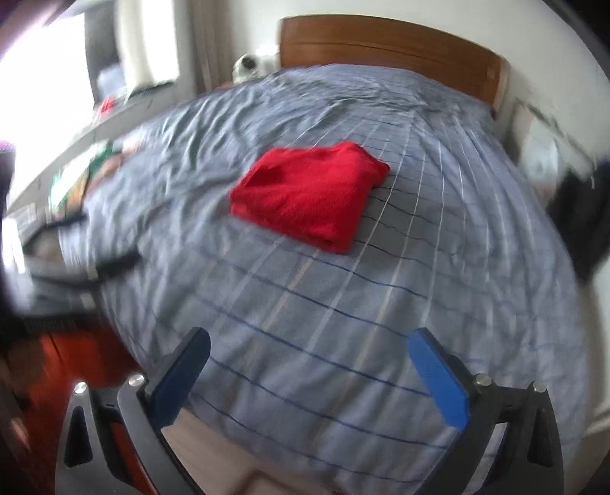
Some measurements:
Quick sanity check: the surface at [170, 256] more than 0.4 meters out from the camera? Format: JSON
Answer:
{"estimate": false}
